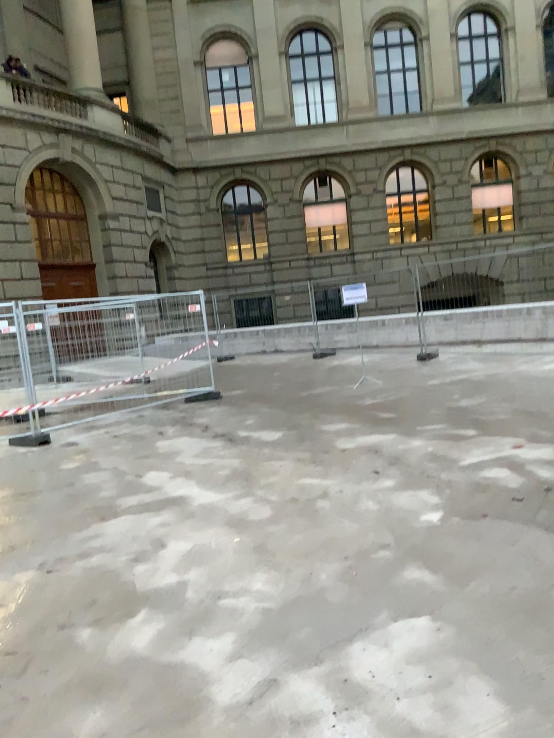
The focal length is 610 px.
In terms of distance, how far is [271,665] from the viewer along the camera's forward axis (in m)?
2.47

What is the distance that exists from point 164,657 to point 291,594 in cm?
73

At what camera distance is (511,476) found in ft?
14.9

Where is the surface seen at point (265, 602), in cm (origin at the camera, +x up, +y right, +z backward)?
(-120, -5, -304)

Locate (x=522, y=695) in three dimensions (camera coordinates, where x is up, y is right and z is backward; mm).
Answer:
(-1166, 860, -2137)

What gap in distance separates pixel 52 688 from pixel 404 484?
2.92m

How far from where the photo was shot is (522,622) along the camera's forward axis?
2590 millimetres

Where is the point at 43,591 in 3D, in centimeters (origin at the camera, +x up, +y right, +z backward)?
(-131, -133, -349)

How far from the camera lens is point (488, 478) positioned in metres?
4.54

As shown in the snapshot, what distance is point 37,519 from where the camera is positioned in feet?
16.1

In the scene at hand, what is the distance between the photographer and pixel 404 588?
3.02 m

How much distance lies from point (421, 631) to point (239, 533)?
1688mm

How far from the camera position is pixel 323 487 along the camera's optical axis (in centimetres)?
488

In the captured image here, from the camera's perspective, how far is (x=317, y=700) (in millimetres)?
2215

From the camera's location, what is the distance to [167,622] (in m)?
2.94
